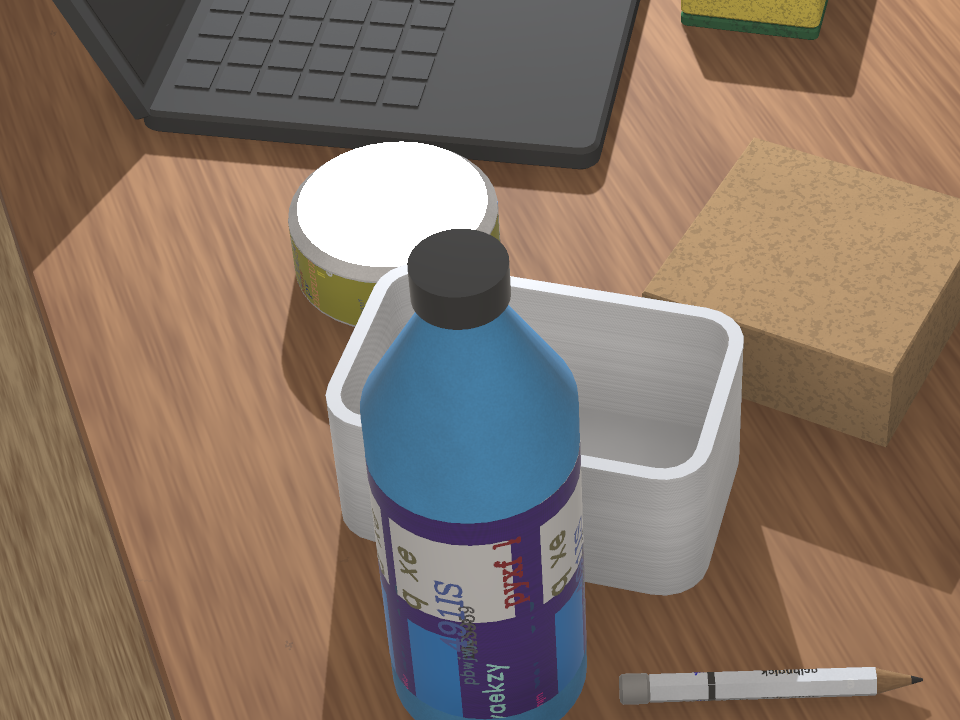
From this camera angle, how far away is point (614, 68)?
104.4 cm

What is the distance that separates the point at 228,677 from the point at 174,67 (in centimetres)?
33.9

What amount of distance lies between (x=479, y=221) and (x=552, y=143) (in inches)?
3.30

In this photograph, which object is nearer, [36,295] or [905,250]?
[905,250]

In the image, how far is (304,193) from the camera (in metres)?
0.96

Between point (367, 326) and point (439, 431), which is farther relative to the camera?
point (367, 326)

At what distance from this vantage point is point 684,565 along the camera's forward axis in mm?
835

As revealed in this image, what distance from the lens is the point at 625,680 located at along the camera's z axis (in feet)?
2.64

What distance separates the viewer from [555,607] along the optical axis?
0.77m

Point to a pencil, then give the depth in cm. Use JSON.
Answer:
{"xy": [759, 684], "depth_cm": 80.2}

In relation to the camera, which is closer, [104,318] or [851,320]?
[851,320]

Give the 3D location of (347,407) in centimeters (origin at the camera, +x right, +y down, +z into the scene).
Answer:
(-4.8, 1.7, 85.1)

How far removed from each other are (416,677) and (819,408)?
0.20m

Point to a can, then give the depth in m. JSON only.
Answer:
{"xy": [379, 217], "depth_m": 0.945}

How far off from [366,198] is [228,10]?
179mm

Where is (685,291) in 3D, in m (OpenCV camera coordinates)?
(0.078, -0.026, 0.899)

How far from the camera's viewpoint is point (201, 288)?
38.29 inches

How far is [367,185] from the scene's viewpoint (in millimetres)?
959

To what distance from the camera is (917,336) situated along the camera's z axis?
87.7 centimetres
